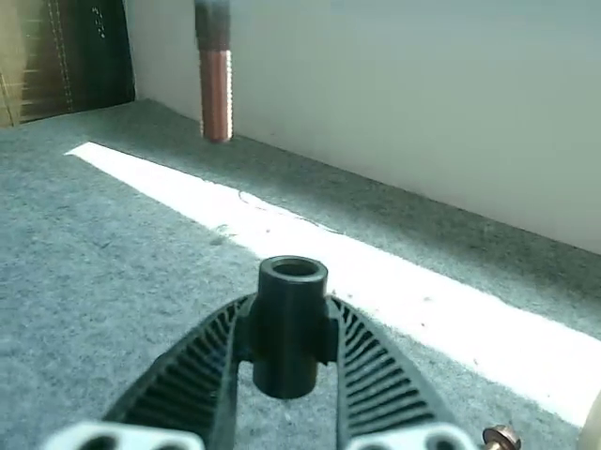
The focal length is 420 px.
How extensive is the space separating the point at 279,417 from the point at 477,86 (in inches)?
14.02

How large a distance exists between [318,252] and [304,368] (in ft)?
0.883

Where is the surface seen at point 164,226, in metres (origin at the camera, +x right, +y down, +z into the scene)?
(-0.138, 0.001, 0.400)

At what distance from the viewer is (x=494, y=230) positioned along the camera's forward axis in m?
0.439

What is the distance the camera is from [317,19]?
1.606 ft

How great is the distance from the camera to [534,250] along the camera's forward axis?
16.20 inches

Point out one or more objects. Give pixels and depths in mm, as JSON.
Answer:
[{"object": "black sleeve", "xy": [289, 323], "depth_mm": 109}]

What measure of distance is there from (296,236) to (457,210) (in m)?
0.192

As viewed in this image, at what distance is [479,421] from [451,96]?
0.317m

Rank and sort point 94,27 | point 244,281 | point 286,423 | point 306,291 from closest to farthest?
1. point 306,291
2. point 286,423
3. point 244,281
4. point 94,27

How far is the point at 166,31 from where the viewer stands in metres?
0.638

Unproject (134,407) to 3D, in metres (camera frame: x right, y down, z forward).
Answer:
(-0.033, 0.034, 0.078)

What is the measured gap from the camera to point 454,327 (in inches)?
12.29

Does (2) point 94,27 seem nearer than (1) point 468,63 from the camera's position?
No

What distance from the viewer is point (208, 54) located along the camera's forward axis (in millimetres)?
117

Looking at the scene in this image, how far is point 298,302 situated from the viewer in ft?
0.353

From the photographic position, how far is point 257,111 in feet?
1.948

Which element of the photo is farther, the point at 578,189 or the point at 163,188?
the point at 163,188
